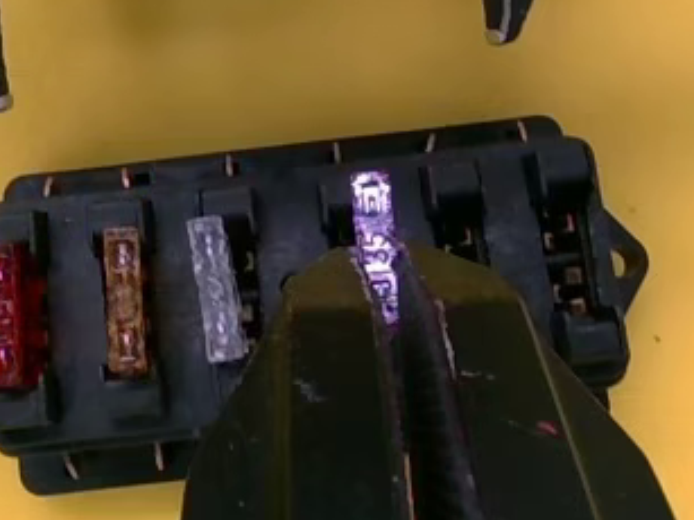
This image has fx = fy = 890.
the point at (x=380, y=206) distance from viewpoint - 0.11 meters
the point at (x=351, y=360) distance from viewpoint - 0.07 meters
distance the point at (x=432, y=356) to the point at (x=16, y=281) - 0.07 meters
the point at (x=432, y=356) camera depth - 0.07 meters
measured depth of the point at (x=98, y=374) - 0.12 meters
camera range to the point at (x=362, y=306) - 0.08 meters
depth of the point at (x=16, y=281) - 0.12 meters
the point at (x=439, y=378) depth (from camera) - 0.07 meters
